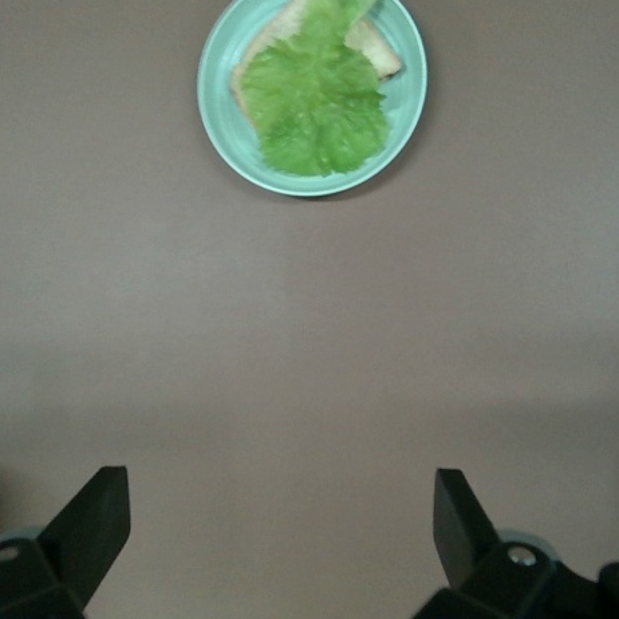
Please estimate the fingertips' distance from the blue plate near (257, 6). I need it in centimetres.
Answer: roughly 43.8 centimetres
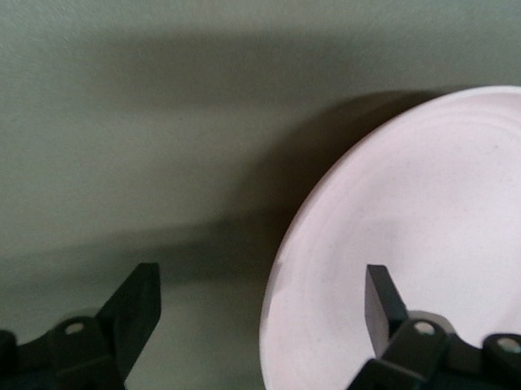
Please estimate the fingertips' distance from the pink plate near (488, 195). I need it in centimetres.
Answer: roughly 11.9 centimetres
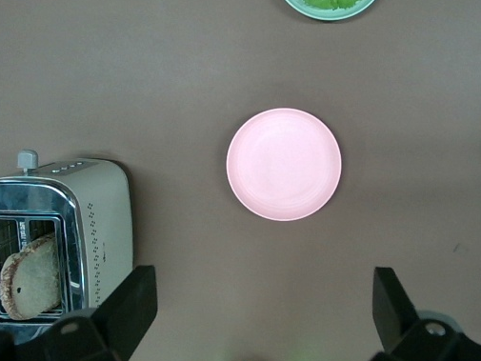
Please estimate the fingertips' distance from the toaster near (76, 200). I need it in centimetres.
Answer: roughly 43.7 centimetres
